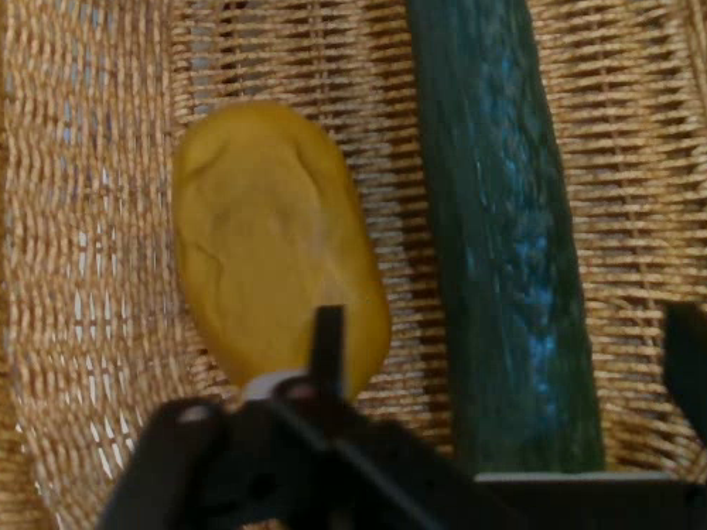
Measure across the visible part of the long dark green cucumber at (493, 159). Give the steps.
Physical size ≈ 3.5 cm
Edge pixels: (425, 169), (559, 151)
Apparent size = √((559 − 425)² + (169 − 151)²) = 135 px
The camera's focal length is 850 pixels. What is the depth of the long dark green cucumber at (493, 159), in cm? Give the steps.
Distance = focal length × physical size ÷ apparent size = 850 × 3.5 ÷ 135 = 22.0 cm
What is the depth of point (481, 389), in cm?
20.8
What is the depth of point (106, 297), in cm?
26.0
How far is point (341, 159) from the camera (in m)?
0.23
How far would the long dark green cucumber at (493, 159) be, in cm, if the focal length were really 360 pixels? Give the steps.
Distance = focal length × physical size ÷ apparent size = 360 × 3.5 ÷ 135 = 9.3 cm
